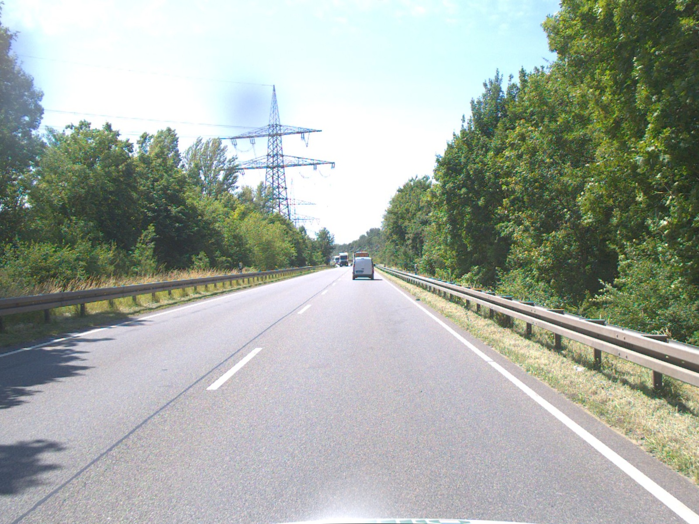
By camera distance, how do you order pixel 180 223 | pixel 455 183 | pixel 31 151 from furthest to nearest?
pixel 180 223, pixel 455 183, pixel 31 151

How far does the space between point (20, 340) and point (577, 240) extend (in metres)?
18.0

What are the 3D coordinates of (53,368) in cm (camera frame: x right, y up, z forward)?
(-406, -140, 989)

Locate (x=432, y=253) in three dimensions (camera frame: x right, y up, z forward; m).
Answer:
(7.56, 0.70, 64.18)

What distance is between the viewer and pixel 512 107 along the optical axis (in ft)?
124

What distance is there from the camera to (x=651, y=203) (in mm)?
18986

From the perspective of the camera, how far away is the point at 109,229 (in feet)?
148

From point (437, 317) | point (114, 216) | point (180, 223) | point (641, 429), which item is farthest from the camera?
point (180, 223)

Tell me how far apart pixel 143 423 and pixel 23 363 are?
15.4 feet

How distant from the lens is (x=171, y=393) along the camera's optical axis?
26.8ft

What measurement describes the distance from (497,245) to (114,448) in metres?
35.2

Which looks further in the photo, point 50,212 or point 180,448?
point 50,212

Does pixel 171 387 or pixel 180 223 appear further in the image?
pixel 180 223

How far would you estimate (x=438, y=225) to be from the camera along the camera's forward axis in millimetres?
50342

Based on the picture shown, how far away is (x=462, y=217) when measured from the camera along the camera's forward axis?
45.0 m

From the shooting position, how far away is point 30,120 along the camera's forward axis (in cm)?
2959

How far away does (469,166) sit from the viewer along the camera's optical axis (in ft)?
124

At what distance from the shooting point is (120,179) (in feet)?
161

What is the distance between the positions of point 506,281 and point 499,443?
27875 millimetres

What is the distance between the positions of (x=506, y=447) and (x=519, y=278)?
27.0 metres

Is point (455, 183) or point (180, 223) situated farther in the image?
point (180, 223)

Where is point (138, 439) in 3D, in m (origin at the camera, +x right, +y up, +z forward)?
(-1.80, -1.44, 6.10)

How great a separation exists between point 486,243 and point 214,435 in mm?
36768
